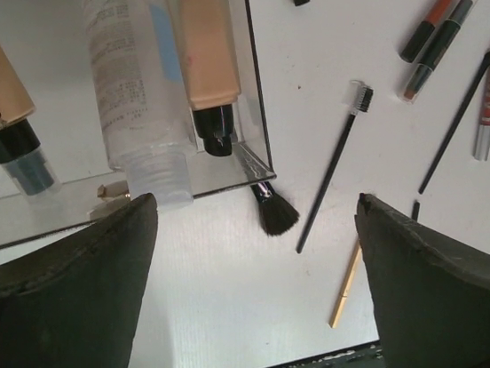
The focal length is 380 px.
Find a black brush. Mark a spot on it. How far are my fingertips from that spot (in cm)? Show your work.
Where the fingertips would meet: at (256, 202), depth ~ 14.9 cm
Black brush: at (278, 212), depth ~ 35.3 cm
Forward = object depth - fingertip depth = 35.3 - 14.9 = 20.4 cm
Right of the fingertips ~ 1.8 cm
Down from the fingertips ~ 3.4 cm
Distance = sqrt(forward**2 + right**2 + down**2) = sqrt(20.4**2 + 1.8**2 + 3.4**2) = 20.8 cm
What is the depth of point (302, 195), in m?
0.37
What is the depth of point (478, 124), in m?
0.42
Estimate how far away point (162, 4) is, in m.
0.19
